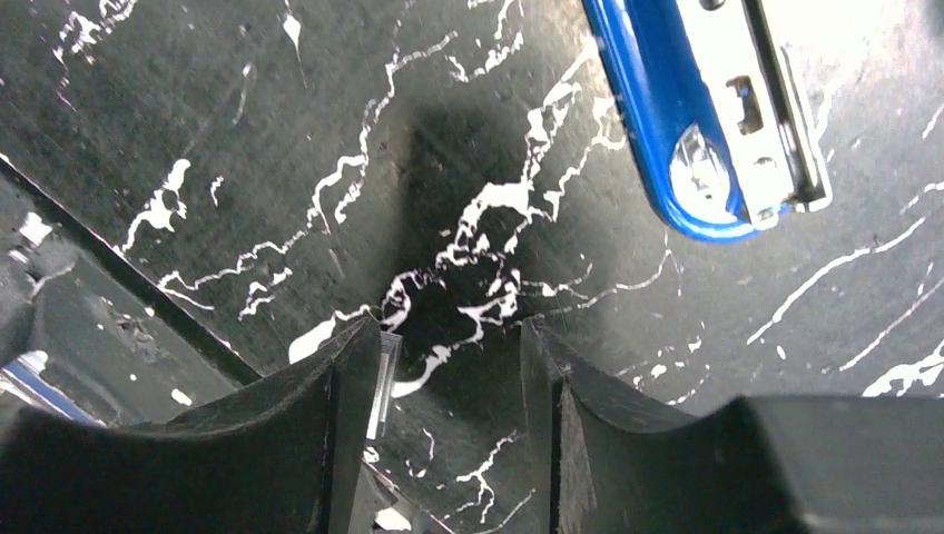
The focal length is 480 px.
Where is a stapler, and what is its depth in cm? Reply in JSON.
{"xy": [706, 82], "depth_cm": 9.7}
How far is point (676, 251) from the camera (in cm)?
13.8
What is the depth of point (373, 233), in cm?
14.7
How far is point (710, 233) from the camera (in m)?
0.128
